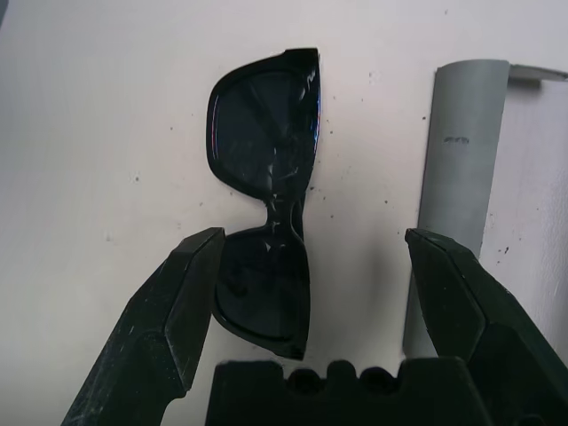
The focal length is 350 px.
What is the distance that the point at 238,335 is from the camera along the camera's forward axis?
169 mm

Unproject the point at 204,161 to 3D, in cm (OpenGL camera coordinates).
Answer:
(-3.6, 2.3, -16.3)

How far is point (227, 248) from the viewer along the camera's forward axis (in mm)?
160

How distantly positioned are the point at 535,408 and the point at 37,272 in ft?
0.633

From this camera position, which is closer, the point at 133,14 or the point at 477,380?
the point at 477,380

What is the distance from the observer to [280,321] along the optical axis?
16.3cm

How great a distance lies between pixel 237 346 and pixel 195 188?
8.6cm

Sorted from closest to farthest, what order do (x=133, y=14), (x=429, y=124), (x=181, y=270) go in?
(x=181, y=270) → (x=133, y=14) → (x=429, y=124)

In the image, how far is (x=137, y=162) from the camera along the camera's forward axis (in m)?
0.160

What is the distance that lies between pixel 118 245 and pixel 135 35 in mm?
95

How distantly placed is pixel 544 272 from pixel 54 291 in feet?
0.834

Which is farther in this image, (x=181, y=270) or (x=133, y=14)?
(x=133, y=14)

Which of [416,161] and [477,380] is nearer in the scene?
[477,380]

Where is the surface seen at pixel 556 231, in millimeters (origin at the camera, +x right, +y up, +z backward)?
(145, -11, -183)

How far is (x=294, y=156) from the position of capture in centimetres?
15.5

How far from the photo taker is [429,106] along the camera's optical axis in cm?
16.9

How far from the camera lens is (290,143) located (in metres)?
0.155

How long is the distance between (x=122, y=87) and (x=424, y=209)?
15.4cm

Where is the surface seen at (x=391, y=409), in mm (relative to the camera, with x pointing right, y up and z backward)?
(17, -31, -54)

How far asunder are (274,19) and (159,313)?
135 millimetres

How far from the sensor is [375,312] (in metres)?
0.187

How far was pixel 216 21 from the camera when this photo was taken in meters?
0.152

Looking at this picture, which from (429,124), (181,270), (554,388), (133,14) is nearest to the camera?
(554,388)
